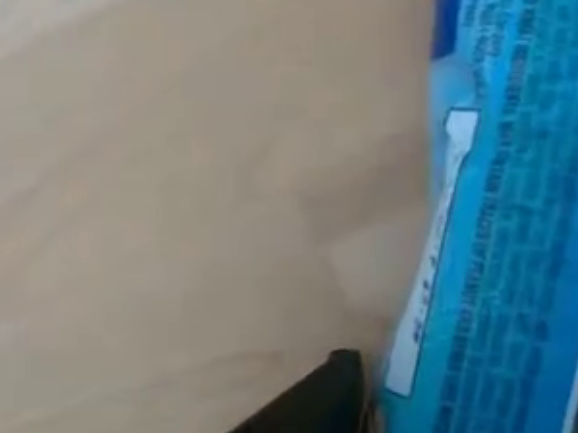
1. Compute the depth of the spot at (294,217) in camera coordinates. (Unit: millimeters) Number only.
124
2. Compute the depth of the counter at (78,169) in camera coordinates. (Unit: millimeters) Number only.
139
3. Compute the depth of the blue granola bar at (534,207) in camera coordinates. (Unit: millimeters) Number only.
82
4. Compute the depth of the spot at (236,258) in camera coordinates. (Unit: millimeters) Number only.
127
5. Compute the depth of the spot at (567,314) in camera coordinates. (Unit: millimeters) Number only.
78
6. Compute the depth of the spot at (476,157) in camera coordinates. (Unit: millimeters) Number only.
89
